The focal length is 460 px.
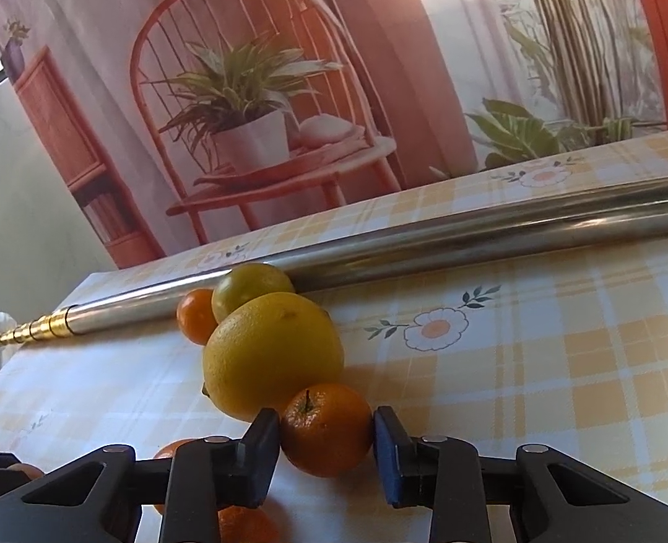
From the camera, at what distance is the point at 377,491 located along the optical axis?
0.151 meters

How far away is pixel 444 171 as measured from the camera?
2.175ft

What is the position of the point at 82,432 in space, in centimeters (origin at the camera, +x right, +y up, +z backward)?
(-16.7, -10.3, -26.0)

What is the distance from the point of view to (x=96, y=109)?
77.7 centimetres

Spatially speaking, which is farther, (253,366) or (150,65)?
(150,65)

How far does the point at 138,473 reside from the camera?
3.21 inches

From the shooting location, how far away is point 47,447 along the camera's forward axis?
0.852ft

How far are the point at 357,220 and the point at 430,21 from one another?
1.150 feet

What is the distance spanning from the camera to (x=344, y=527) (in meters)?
0.143

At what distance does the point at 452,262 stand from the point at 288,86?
512 millimetres

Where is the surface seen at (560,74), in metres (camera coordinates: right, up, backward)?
(0.291, 0.259, -0.509)

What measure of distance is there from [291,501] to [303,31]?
1.999 ft

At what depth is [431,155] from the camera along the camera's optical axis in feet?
2.146

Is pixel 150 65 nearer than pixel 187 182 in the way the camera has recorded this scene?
Yes

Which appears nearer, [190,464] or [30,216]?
[190,464]

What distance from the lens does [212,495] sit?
0.236 feet

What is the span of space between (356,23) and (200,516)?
63.2 cm

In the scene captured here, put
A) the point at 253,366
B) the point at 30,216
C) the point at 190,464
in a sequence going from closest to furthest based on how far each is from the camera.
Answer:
the point at 190,464
the point at 253,366
the point at 30,216

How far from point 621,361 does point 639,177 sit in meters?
0.166

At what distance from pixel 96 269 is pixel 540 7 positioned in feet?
4.101

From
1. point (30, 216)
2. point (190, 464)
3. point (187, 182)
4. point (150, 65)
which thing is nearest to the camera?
point (190, 464)

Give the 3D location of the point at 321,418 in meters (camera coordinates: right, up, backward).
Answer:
(-0.004, -0.044, -0.133)

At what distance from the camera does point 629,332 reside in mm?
158
